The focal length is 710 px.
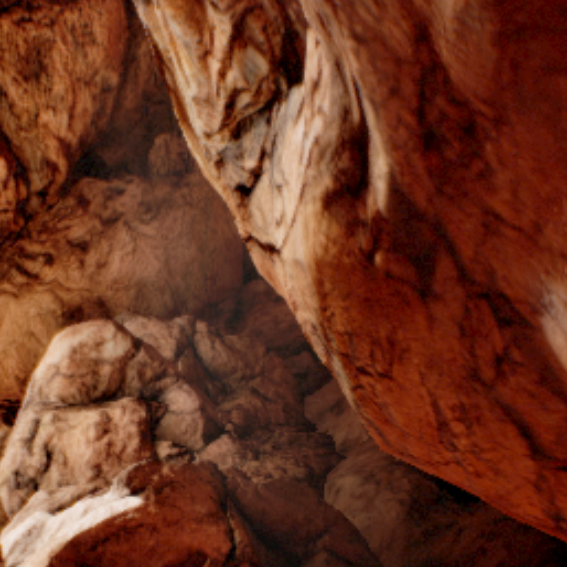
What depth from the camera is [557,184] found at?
6642mm

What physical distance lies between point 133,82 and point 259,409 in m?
17.2

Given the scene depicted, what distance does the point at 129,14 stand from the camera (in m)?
35.5

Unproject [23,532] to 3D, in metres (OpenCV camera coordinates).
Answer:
(-8.17, 7.78, 20.38)

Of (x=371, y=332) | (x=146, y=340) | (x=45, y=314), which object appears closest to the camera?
(x=371, y=332)

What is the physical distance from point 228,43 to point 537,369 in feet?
29.5

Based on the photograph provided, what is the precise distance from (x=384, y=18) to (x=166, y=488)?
1495 centimetres

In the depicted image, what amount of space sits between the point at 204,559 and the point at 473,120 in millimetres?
14827

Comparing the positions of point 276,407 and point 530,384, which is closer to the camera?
point 530,384

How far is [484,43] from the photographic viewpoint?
20.1 feet

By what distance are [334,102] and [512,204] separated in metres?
3.66

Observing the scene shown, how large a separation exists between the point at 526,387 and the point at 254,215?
8.82 m

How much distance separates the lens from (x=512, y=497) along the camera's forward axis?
9972mm

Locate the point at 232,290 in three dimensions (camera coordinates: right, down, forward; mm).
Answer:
(-3330, 778, 45101)

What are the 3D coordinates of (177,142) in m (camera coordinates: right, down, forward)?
(-6.04, -7.29, 41.20)

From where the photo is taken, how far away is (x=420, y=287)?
957 centimetres

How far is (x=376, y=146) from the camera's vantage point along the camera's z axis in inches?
364

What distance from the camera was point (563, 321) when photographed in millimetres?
7490

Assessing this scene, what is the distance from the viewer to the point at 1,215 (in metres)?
34.1

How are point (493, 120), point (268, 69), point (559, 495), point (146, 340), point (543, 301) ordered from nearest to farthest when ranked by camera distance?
point (493, 120) < point (543, 301) < point (559, 495) < point (268, 69) < point (146, 340)

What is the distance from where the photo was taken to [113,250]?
39296mm

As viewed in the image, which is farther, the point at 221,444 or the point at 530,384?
the point at 221,444

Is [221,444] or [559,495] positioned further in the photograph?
[221,444]
